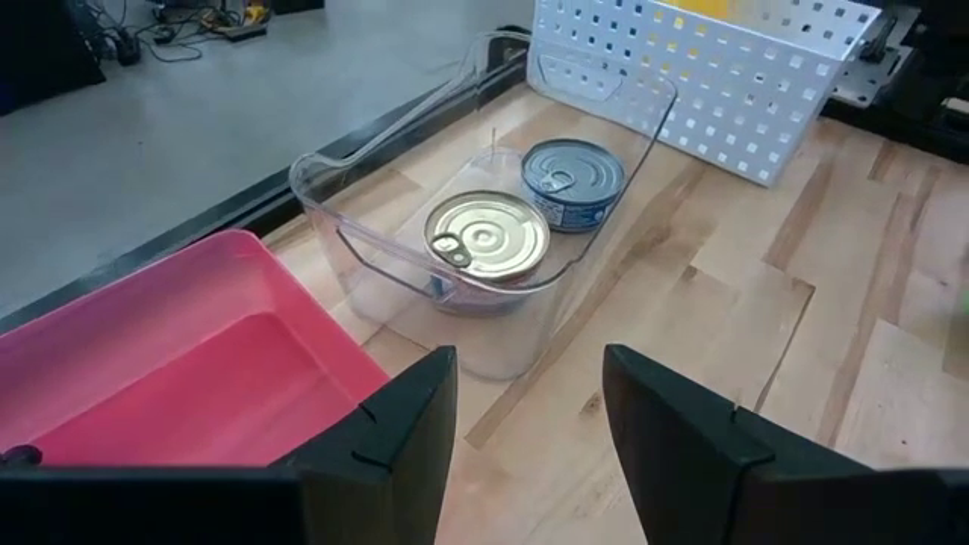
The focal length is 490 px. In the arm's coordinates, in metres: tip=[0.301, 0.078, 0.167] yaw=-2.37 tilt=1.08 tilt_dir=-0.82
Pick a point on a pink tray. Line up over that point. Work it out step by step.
Pink tray: pixel (193, 368)
Where the gripper would land: below the image
Error right in the image ≈ -0.190 m
Error up in the image ≈ 0.103 m
Image right, in the arm's axes = (cos(yaw), sin(yaw)) = (cos(-2.37), sin(-2.37)) = (-0.717, -0.697)
Image up, in the arm's axes = (-sin(yaw), cos(yaw)) = (0.697, -0.717)
Move = error right × image right + error up × image up = -0.190 × (-0.717, -0.697) + 0.103 × (0.697, -0.717) = (0.208, 0.059) m
Goal = tip + move = (0.301, 0.078) + (0.208, 0.059) = (0.509, 0.137) m
Distance to move = √(0.208² + 0.059²) = 0.216 m
Lined up before moving (within 0.02 m)? 0.216 ≥ 0.02, so no
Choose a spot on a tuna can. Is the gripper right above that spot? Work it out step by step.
Tuna can: pixel (486, 229)
Where the gripper would land: below the image
Error right in the image ≈ -0.005 m
Error up in the image ≈ 0.192 m
Image right, in the arm's axes = (cos(yaw), sin(yaw)) = (cos(-2.37), sin(-2.37)) = (-0.717, -0.697)
Image up, in the arm's axes = (-sin(yaw), cos(yaw)) = (0.697, -0.717)
Move = error right × image right + error up × image up = -0.005 × (-0.717, -0.697) + 0.192 × (0.697, -0.717) = (0.137, -0.134) m
Goal = tip + move = (0.301, 0.078) + (0.137, -0.134) = (0.438, -0.056) m
Distance to move = √(0.137² + (-0.134)²) = 0.192 m
Lined up (within 0.02 m)? 0.192 ≥ 0.02, so no
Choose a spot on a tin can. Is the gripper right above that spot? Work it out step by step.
Tin can: pixel (573, 174)
Where the gripper would land: below the image
Error right in the image ≈ 0.063 m
Error up in the image ≈ 0.269 m
Image right, in the arm's axes = (cos(yaw), sin(yaw)) = (cos(-2.37), sin(-2.37)) = (-0.717, -0.697)
Image up, in the arm's axes = (-sin(yaw), cos(yaw)) = (0.697, -0.717)
Move = error right × image right + error up × image up = 0.063 × (-0.717, -0.697) + 0.269 × (0.697, -0.717) = (0.142, -0.237) m
Goal = tip + move = (0.301, 0.078) + (0.142, -0.237) = (0.443, -0.159) m
Distance to move = √(0.142² + (-0.237)²) = 0.276 m
Lined up (within 0.02 m)? 0.276 ≥ 0.02, so no
